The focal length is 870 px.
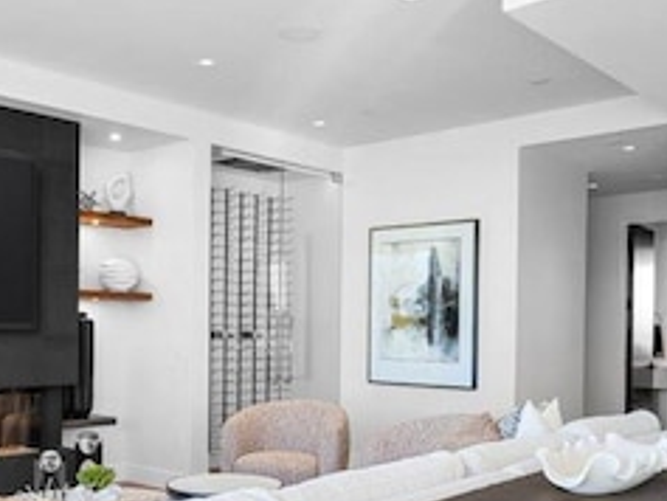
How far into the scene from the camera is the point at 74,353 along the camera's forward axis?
558 cm

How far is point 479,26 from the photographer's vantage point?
4677 mm

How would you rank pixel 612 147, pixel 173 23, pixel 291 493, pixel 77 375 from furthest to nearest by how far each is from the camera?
pixel 612 147
pixel 77 375
pixel 173 23
pixel 291 493

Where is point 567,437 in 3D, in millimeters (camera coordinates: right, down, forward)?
(754, 623, 2870)

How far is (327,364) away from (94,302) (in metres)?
2.21

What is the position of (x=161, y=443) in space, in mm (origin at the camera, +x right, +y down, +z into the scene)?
(-1288, 1442, 6244)

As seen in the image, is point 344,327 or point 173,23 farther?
point 344,327

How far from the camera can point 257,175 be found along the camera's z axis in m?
7.64

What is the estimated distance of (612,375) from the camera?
847cm

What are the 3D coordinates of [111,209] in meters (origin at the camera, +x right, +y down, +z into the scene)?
(-1.67, -0.29, 6.41)

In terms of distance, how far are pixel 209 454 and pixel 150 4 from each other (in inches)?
140

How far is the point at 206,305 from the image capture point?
248 inches

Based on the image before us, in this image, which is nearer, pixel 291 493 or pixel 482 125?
pixel 291 493

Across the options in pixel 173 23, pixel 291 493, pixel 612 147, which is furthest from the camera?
pixel 612 147

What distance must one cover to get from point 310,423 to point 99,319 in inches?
95.4

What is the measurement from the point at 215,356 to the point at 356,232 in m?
1.62

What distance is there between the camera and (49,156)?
5.49m

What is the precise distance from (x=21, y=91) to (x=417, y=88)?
249 cm

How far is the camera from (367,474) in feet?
6.49

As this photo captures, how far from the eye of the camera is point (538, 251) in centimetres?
682

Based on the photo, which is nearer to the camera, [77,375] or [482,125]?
[77,375]

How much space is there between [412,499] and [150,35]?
3.51m

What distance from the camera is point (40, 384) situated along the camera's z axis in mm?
5350
